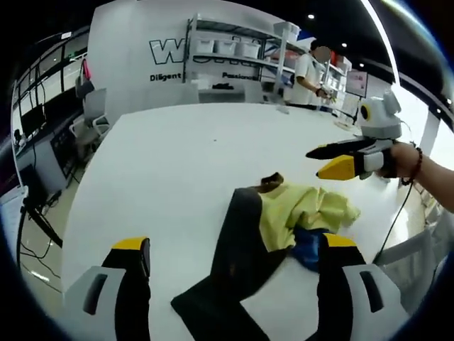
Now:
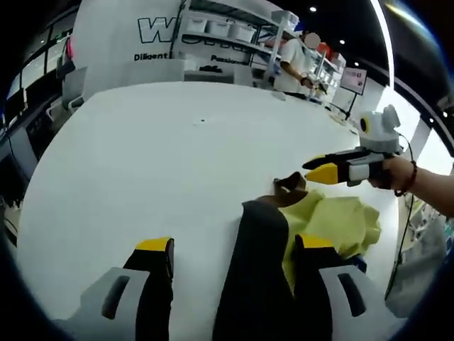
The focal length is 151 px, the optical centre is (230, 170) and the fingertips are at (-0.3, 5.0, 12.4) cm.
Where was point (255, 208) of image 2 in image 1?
[242, 192]
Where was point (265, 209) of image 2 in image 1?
[248, 192]
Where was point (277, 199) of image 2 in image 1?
[261, 188]
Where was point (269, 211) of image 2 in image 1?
[250, 193]
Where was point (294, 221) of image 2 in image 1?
[267, 201]
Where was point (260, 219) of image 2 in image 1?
[243, 199]
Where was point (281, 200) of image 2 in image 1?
[263, 189]
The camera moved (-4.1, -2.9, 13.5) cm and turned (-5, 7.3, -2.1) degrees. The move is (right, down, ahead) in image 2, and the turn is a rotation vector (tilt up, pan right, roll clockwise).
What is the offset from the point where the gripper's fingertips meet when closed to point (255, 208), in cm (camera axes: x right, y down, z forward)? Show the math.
Same point in image 1: (242, 192)
Lens distortion: small
Without the rotation = (242, 192) rotated by (5, -7.3, 2.1) degrees = (222, 179)
Parallax in x = 222 - 255 = -33 px
Pixels from centre = 222 - 230 = -8 px
Depth = (focal length × move right - pixels from centre × move ahead) / parallax = (151 × (-4.1) - (-8) × 13.5) / (-33) = (-619.1 - (-108)) / (-33) = -511.1 / (-33) = 15.5 cm
Right of the camera ≈ 2.7 cm
Down from the camera ≈ 4.1 cm
Offset = (right, down, depth) - fingertips = (2.7, 4.1, 15.5) - (-0.3, 5.0, 12.4) = (3.0, -0.9, 3.1) cm
Would closing now pinch that exact spot? no
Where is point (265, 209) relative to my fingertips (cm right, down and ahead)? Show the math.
Same point in image 1: (248, 192)
Lens distortion: small
Without the rotation = (248, 192) rotated by (5, -7.3, 2.1) degrees = (228, 179)
Parallax in x = 228 - 265 = -37 px
Pixels from centre = 228 - 230 = -2 px
Depth = (focal length × move right - pixels from centre × move ahead) / parallax = (151 × (-4.1) - (-2) × 13.5) / (-37) = (-619.1 - (-27)) / (-37) = -592.1 / (-37) = 16.0 cm
Right of the camera ≈ 3.9 cm
Down from the camera ≈ 4.3 cm
Offset = (right, down, depth) - fingertips = (3.9, 4.3, 16.0) - (-0.3, 5.0, 12.4) = (4.2, -0.7, 3.6) cm
Would closing now pinch that exact spot? no
